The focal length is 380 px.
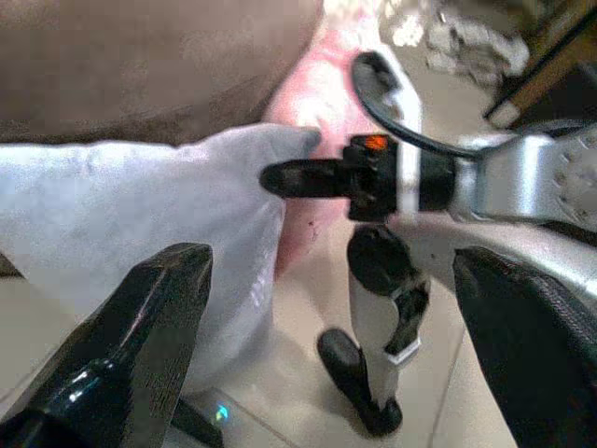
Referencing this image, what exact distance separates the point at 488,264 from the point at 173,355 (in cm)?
7.3

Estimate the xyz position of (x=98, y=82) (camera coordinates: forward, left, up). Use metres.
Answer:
(0.285, 0.154, 0.107)

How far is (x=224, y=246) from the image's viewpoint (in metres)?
0.34

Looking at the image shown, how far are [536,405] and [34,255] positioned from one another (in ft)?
1.09

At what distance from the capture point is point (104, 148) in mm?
287

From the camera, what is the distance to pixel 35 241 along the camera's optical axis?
28.3 centimetres

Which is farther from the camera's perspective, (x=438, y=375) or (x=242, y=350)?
(x=438, y=375)

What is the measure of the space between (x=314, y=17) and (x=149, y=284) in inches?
19.75

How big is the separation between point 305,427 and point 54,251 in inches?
19.36

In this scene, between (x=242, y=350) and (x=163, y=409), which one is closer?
(x=163, y=409)

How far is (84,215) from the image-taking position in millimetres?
284

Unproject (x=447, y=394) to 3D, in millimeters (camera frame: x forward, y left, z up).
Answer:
(715, -269, -317)

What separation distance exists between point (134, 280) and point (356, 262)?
1.199 ft

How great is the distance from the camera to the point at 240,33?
363mm

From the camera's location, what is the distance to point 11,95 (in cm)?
25.8

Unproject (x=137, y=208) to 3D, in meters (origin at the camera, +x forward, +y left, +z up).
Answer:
(0.297, 0.129, 0.013)

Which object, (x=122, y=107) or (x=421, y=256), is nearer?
(x=122, y=107)

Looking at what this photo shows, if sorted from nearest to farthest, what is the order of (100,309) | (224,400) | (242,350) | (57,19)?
(100,309) < (57,19) < (242,350) < (224,400)

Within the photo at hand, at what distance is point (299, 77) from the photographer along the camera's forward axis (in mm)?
440

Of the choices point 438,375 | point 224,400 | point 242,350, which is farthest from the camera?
point 438,375

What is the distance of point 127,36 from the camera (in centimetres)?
29.6

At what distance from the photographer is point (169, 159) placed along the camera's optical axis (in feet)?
0.98

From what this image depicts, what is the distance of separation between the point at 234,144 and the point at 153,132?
9.9 centimetres
